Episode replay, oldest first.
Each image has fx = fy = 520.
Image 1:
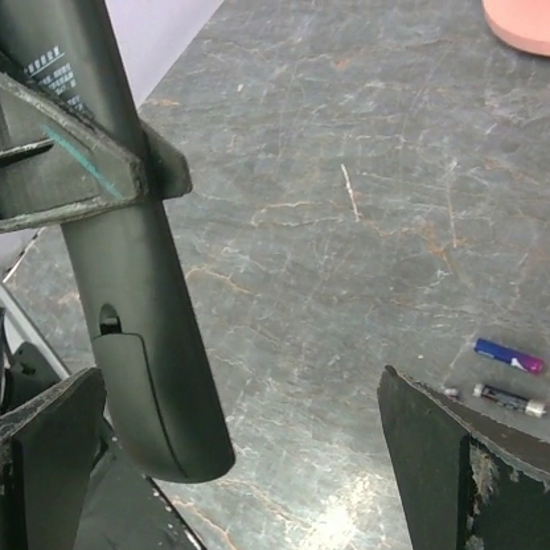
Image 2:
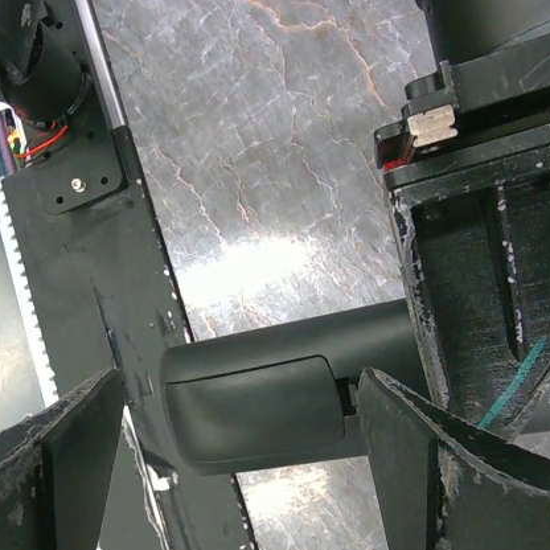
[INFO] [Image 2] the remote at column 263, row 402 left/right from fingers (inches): right by 0.3
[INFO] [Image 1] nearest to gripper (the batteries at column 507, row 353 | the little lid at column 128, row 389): little lid
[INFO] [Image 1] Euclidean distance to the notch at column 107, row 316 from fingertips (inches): 2.3
